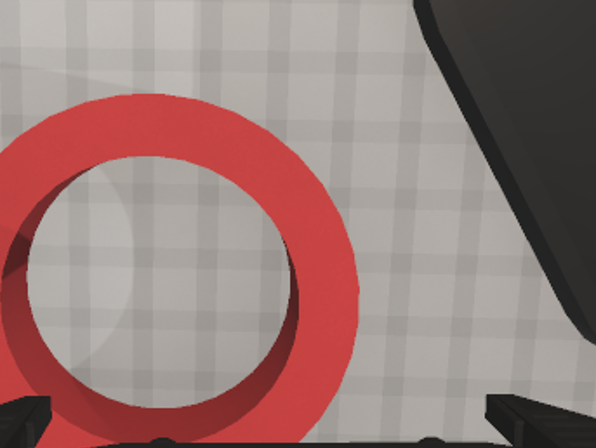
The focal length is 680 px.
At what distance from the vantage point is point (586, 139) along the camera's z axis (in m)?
0.20

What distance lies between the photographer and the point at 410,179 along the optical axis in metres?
0.20

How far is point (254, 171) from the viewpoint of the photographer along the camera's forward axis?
0.545 ft

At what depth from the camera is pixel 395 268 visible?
19.9 centimetres

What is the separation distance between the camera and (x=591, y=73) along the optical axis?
193mm

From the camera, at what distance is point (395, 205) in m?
0.20

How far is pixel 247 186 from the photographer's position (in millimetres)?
166

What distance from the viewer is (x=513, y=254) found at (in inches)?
7.94

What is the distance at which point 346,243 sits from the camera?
0.562 feet

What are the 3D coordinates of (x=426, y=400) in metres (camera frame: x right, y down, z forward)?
(0.037, 0.052, 0.206)
